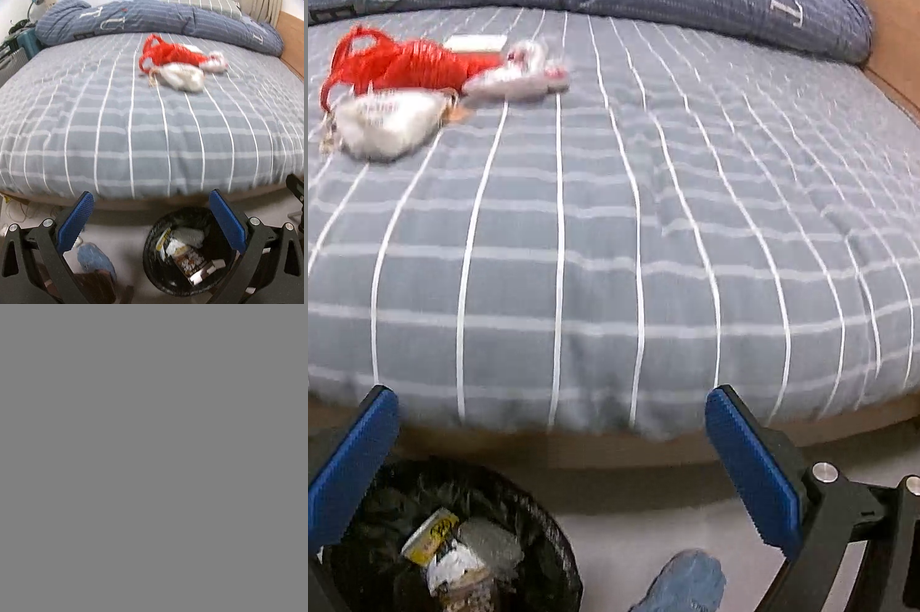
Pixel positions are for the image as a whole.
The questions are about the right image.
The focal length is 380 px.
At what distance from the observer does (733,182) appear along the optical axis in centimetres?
29.1

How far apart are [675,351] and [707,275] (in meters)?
0.05

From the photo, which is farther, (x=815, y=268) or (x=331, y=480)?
(x=815, y=268)

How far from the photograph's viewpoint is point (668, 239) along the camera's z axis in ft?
0.75

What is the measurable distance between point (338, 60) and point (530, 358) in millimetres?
320

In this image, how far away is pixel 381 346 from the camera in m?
0.17

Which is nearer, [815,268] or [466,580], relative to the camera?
[815,268]

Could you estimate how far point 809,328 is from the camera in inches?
8.67

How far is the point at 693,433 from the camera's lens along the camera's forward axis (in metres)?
0.23

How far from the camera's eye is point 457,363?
0.578 feet

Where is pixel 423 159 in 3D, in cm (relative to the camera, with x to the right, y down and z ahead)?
(-13.5, -10.6, 23.4)

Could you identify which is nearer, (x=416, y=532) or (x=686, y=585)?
(x=416, y=532)

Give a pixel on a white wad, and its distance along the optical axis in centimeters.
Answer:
(384, 126), 21.7 centimeters

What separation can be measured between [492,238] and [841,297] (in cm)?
23.4

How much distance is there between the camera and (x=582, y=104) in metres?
0.33

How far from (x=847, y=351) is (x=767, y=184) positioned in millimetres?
157

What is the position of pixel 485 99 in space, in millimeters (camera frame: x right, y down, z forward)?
(-113, -192, 299)

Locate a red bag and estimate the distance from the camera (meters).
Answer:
[406, 64], 0.255 meters

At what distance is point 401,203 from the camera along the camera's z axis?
19.9cm
